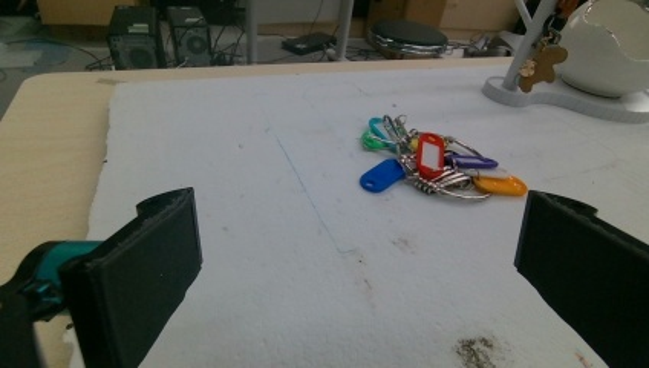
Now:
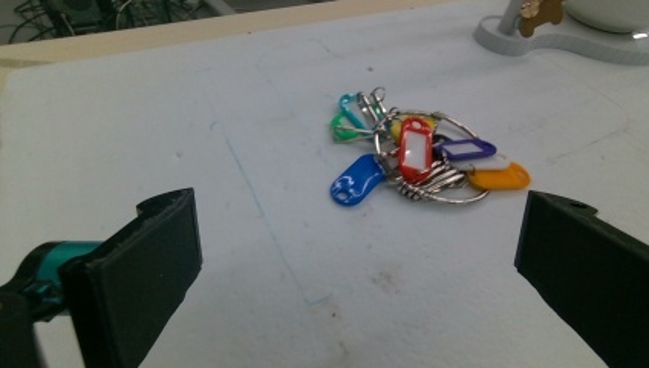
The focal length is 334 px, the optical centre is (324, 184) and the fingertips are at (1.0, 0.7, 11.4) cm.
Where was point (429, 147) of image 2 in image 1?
[441, 155]
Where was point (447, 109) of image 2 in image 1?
[458, 136]
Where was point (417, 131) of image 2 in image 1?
[432, 142]
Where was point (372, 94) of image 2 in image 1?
[396, 119]
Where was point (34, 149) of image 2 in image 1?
[133, 132]
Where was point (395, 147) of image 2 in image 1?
[414, 153]
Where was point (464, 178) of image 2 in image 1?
[470, 181]
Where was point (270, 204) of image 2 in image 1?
[311, 184]
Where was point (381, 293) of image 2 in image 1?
[399, 252]
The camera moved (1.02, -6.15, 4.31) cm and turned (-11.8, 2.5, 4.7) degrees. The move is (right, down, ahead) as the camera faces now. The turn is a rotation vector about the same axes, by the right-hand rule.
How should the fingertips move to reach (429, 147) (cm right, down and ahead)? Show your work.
Match in image 1: (441, 155)
Lens distortion: small
Without the rotation = (441, 155) rotated by (11.8, -2.5, -4.7) degrees = (424, 75)
Parallax in y = 75 − 147 = -72 px
Pixels from centre = 75 − 184 = -109 px
Depth = (focal length × move down − pixels from centre × move ahead) / parallax = (334 × (-6.15) − (-109) × 4.31) / (-72) = (-2054.1 − (-469.79)) / (-72) = -1584.31 / (-72) = 22.0 cm
Right of the camera = (x − centre x) × depth / focal length = (429 − 324) × 22.0 / 334 = 6.9 cm
Down from the camera = (y − centre y) × depth / focal length = (147 − 184) × 22.0 / 334 = -2.4 cm
From the fingertips = (right, down, depth) − fingertips = (6.9, -2.4, 22.0) − (1.0, 0.7, 11.4) = (5.9, -3.1, 10.6) cm
Between the fingers? no
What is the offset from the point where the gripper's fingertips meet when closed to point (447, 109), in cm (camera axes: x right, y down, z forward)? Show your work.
Match in image 1: (458, 136)
Lens distortion: small
Without the rotation = (458, 136) rotated by (11.8, -2.5, -4.7) degrees = (441, 53)
Parallax in y = 53 − 109 = -56 px
Pixels from centre = 53 − 184 = -131 px
Depth = (focal length × move down − pixels from centre × move ahead) / parallax = (334 × (-6.15) − (-131) × 4.31) / (-56) = (-2054.1 − (-564.61)) / (-56) = -1489.49 / (-56) = 26.6 cm
Right of the camera = (x − centre x) × depth / focal length = (447 − 324) × 26.6 / 334 = 9.8 cm
Down from the camera = (y − centre y) × depth / focal length = (109 − 184) × 26.6 / 334 = -6.0 cm
From the fingertips = (right, down, depth) − fingertips = (9.8, -6.0, 26.6) − (1.0, 0.7, 11.4) = (8.8, -6.7, 15.2) cm
Between the fingers? no
